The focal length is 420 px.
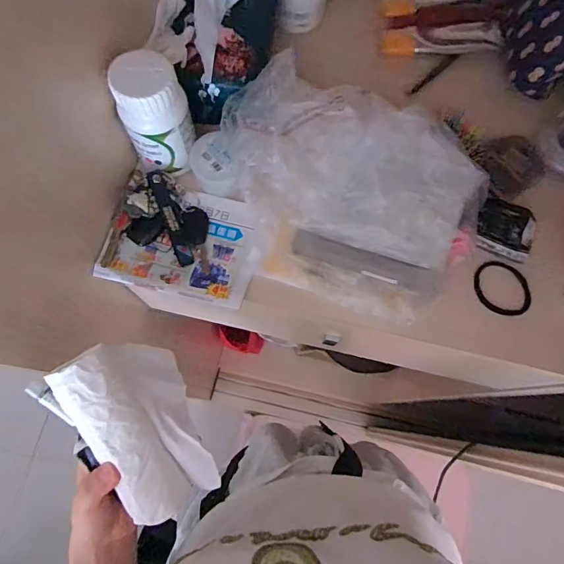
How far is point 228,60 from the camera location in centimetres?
38.5

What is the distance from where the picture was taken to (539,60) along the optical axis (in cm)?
42.7

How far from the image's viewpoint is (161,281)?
1.288 feet

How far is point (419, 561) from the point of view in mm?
264

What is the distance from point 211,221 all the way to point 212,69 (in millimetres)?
138

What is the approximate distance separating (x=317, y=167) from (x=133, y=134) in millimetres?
167

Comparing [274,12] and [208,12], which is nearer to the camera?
[208,12]

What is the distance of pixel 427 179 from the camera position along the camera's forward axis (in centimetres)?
37.9

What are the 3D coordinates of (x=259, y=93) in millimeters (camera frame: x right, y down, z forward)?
(-17, -143, 322)

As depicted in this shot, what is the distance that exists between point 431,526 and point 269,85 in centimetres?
40.4

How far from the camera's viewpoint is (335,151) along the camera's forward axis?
0.33 meters

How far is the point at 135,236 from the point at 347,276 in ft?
0.67

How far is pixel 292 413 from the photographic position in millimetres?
1313

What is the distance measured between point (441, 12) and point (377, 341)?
18.20 inches

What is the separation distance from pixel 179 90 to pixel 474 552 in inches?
27.07

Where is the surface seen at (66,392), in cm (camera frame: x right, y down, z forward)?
(-14.6, 7.5, 28.6)

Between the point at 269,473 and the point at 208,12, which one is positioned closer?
the point at 208,12

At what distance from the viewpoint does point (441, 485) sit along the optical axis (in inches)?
25.57

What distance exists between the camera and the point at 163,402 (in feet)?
1.04

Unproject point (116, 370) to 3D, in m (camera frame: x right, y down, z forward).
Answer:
(-0.117, 0.063, 0.300)

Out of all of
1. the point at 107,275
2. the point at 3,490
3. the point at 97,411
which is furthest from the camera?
the point at 3,490

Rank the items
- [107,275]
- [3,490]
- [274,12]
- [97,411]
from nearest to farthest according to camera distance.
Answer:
1. [97,411]
2. [107,275]
3. [274,12]
4. [3,490]

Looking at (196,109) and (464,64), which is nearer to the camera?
(196,109)
